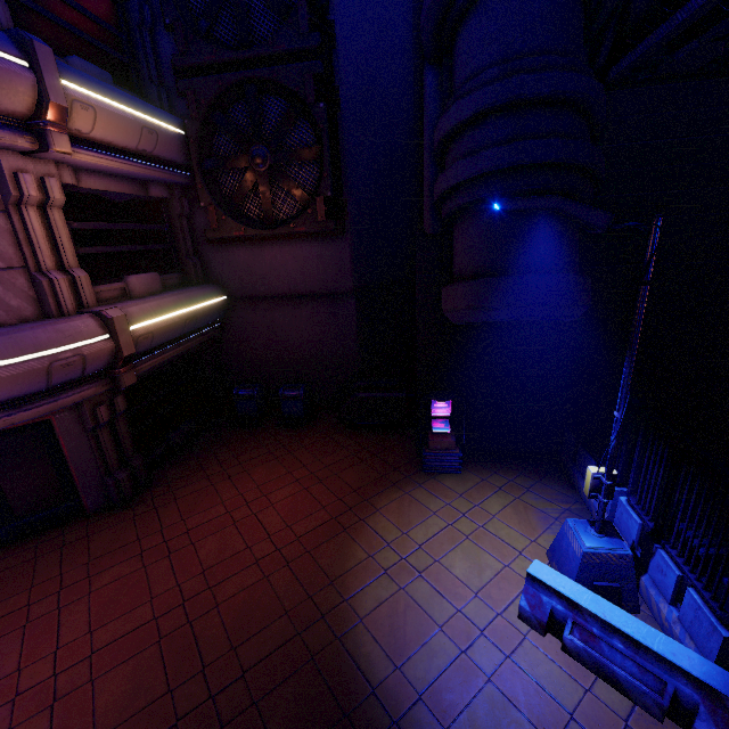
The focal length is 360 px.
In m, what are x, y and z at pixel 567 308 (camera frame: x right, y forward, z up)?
(3.34, 5.99, 0.93)

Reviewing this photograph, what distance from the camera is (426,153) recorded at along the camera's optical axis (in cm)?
788

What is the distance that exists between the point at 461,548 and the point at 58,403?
8.35m

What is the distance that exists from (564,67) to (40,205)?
970cm

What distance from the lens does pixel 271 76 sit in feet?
30.5

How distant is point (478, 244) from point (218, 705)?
7.92m

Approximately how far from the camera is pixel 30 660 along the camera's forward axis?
18.4 ft

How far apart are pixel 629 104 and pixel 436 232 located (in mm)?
4670

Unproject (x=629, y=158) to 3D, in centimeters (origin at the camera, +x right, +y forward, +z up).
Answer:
(565, 778, 439)

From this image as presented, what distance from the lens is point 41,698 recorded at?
510 centimetres

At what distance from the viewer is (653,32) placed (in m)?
5.79

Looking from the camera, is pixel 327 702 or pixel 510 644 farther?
pixel 510 644

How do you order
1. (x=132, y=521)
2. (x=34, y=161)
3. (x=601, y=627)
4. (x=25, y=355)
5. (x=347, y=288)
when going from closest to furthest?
(x=601, y=627)
(x=25, y=355)
(x=34, y=161)
(x=132, y=521)
(x=347, y=288)

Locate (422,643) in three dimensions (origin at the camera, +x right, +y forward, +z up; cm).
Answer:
(87, 548, -419)

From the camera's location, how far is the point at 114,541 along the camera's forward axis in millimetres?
7789

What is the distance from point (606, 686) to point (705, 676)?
47.6 inches

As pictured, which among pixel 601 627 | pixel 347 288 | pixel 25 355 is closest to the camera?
pixel 601 627

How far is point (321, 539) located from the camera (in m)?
7.50

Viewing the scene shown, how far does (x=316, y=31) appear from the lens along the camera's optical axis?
9172mm

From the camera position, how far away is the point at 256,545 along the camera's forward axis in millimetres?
7461

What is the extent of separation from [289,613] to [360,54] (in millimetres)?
13478

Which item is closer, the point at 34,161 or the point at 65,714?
the point at 65,714

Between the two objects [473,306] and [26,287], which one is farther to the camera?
[26,287]
